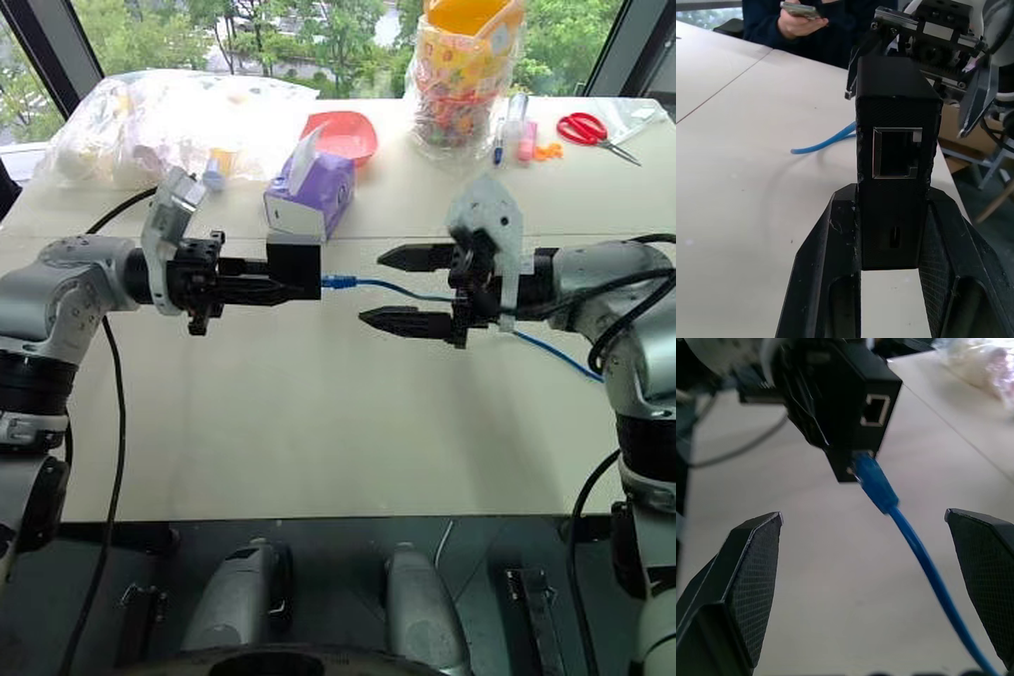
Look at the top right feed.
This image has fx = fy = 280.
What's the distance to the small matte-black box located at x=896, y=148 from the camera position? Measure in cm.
7.6 cm
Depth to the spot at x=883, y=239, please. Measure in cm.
8.3 cm
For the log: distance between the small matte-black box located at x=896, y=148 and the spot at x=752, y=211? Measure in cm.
21.3 cm
